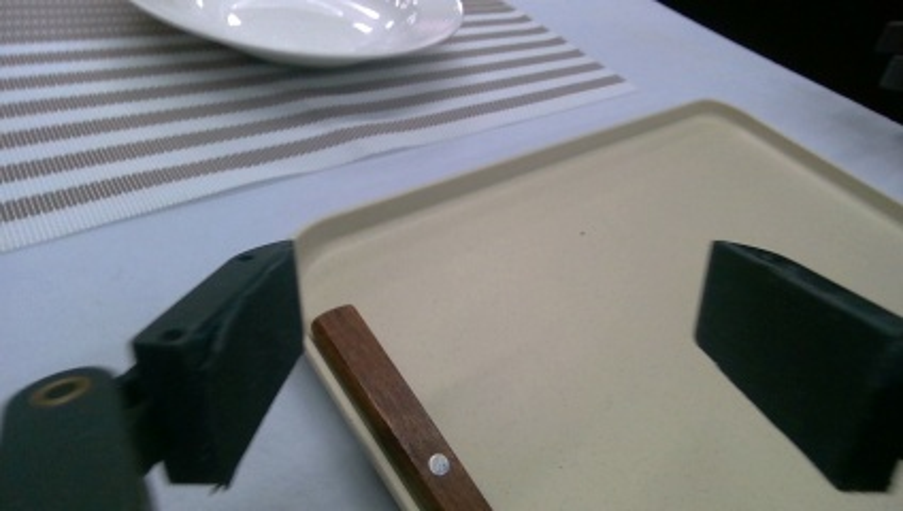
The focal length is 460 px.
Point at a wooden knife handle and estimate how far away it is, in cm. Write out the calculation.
Pixel: (399, 420)
Edge pixels: (374, 434), (419, 403)
Apparent span = sqrt((419 - 374)^2 + (434 - 403)^2) = 55 px
Real span ≈ 1.6 cm
Depth = focal length * real span / apparent span = 460 * 1.6 / 55 = 13.4 cm
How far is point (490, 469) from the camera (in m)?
0.14
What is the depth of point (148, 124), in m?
0.22
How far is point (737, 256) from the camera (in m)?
0.09
